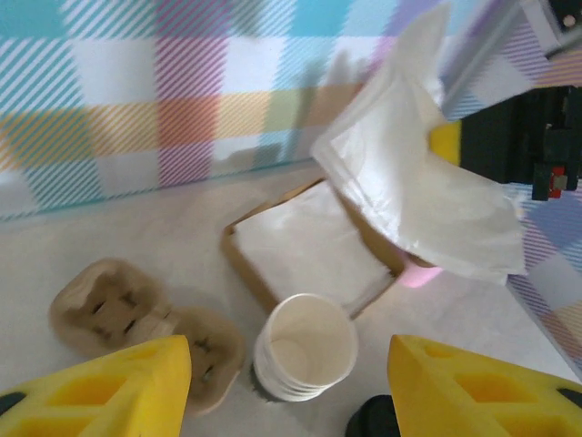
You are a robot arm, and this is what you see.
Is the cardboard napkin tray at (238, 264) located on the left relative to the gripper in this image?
yes
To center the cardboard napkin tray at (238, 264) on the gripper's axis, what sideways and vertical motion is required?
6.9 centimetres left, 21.7 centimetres down
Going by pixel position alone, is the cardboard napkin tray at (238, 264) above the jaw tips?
yes
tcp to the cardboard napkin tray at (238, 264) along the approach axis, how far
approx. 37.5 centimetres
